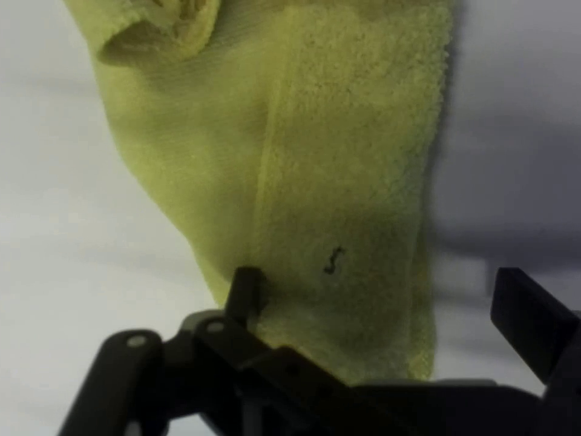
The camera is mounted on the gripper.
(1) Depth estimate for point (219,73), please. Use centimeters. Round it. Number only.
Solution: 15
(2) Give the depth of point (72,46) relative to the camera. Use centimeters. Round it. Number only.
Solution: 17
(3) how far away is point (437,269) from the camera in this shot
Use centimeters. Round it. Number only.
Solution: 17
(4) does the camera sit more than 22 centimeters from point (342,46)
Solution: No
